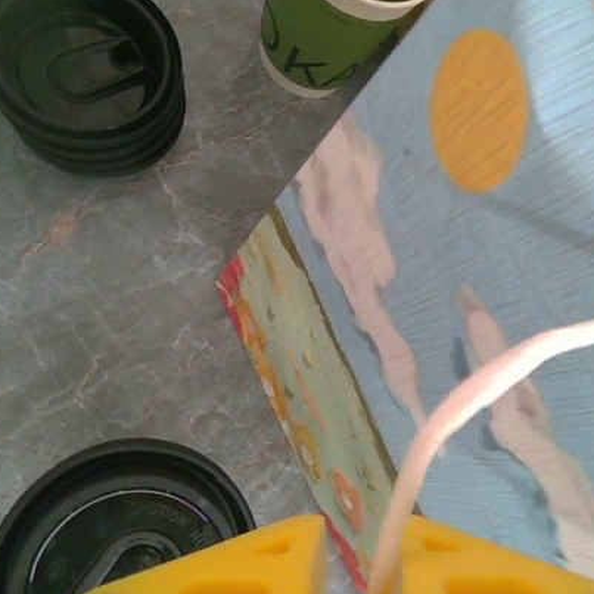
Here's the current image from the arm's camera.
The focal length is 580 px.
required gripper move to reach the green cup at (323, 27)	Left: 0.018 meters, up: 0.082 meters, forward: 0.271 meters
